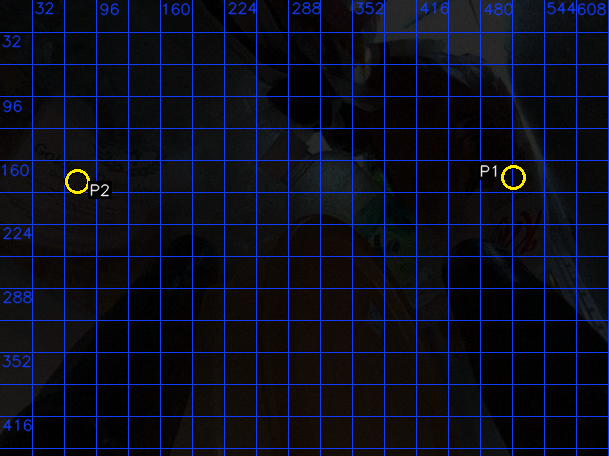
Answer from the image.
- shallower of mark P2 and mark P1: mark P2
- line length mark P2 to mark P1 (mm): 272
